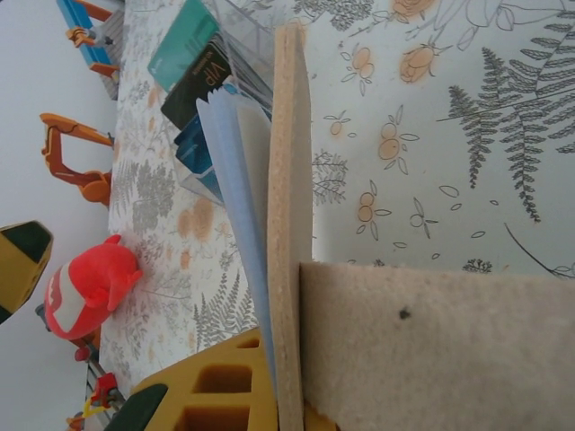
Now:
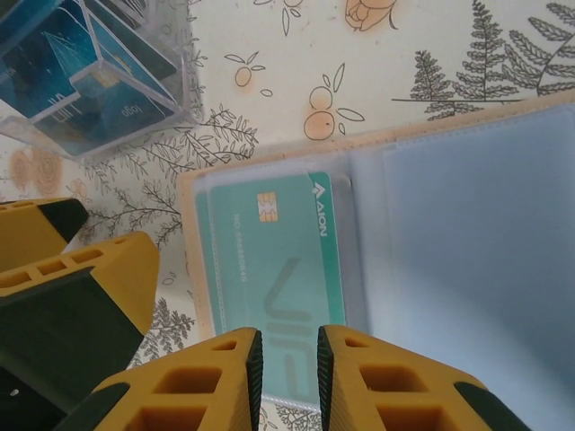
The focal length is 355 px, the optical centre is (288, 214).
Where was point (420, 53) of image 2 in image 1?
[452, 87]
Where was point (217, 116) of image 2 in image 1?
[320, 157]
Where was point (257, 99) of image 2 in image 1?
[346, 140]
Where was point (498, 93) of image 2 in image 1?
[508, 101]
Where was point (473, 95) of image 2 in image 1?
[492, 106]
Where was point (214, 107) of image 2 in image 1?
[317, 152]
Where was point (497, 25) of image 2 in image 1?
[500, 59]
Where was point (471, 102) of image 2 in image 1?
[491, 111]
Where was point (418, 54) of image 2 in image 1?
[450, 88]
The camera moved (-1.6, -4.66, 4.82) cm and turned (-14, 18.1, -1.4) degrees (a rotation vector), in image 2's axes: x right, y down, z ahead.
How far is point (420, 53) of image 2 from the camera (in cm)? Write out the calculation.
Match in image 1: (452, 87)
Lens distortion: small
Without the rotation = (452, 87) rotated by (14, -18.1, 1.4) degrees = (345, -1)
Parallax in x = 345 - 420 = -75 px
Pixels from centre = 345 - 288 = 57 px
Depth = (focal length · move right - pixels from centre · move ahead) / parallax = (355 · (-1.6) - 57 · 4.82) / (-75) = (-568 - 274.74) / (-75) = -842.74 / (-75) = 11.2 cm
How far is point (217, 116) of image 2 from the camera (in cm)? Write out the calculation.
Match in image 1: (320, 157)
Lens distortion: small
Without the rotation = (320, 157) rotated by (14, -18.1, 1.4) degrees = (207, 59)
Parallax in y = 59 - 116 = -57 px
Pixels from centre = 59 - 214 = -155 px
Depth = (focal length · move down - pixels from centre · move ahead) / parallax = (355 · (-4.66) - (-155) · 4.82) / (-57) = (-1654.3 - (-747.1)) / (-57) = -907.2 / (-57) = 15.9 cm
